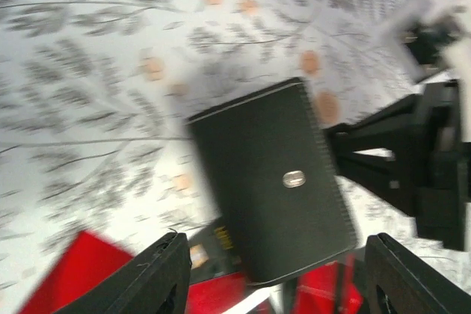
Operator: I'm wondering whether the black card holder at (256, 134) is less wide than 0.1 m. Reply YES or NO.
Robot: YES.
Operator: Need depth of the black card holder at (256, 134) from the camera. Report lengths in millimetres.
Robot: Its depth is about 176 mm.
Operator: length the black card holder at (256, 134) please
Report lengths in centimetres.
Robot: 10.5 cm.
